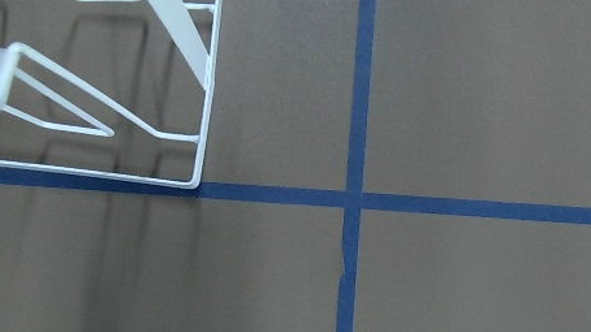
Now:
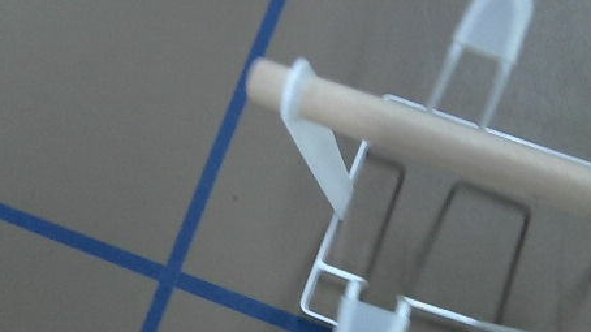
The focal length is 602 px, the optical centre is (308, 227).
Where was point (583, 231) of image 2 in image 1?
[55, 10]
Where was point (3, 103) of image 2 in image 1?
out of view
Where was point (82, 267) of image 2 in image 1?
out of view
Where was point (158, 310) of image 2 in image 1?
out of view
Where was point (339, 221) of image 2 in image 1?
out of view
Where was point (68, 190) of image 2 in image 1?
out of view
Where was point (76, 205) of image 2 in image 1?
out of view
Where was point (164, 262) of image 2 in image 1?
out of view
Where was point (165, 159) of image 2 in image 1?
out of view
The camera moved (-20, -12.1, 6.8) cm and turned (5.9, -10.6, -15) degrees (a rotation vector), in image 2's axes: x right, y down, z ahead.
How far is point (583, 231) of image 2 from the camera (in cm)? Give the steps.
Same point in image 1: (55, 10)
Lens distortion: small
Without the rotation = (55, 10) rotated by (-5.9, 10.6, 15) degrees = (233, 47)
Parallax in x = 233 - 583 = -350 px
Pixels from centre = 233 - 308 = -75 px
Depth = (focal length × move right - pixels from centre × move ahead) / parallax = (602 × (-20) - (-75) × 6.8) / (-350) = (-12040 - (-510)) / (-350) = -11530 / (-350) = 32.9 cm
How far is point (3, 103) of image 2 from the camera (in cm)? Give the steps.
Same point in image 1: out of view, so can't triangulate
Depth by eye ≈ 40.6 cm
